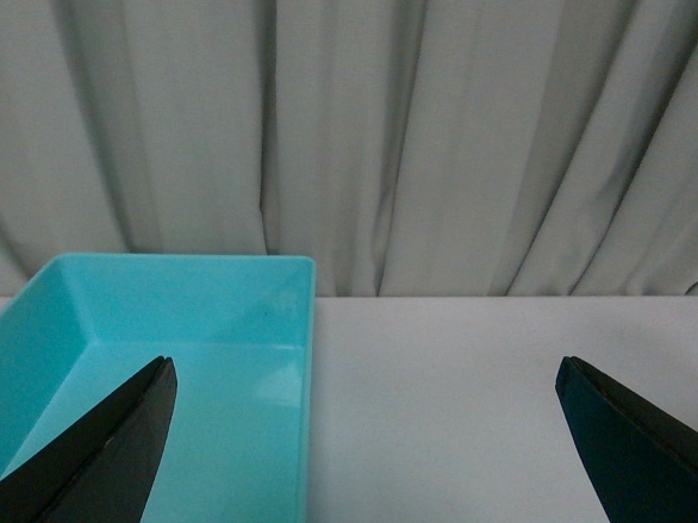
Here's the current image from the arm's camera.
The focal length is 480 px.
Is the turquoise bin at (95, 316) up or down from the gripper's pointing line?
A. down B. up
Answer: A.
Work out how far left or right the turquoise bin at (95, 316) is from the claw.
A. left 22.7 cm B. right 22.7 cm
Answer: A.
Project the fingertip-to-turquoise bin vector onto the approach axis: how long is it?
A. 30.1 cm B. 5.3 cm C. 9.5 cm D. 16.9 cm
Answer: A.
